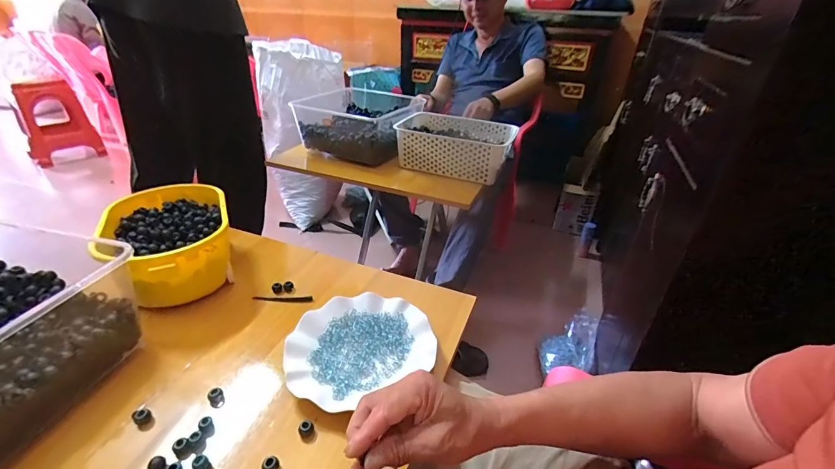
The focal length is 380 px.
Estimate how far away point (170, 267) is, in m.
0.541
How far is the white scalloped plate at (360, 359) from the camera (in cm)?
49.0
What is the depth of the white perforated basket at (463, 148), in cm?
105.6
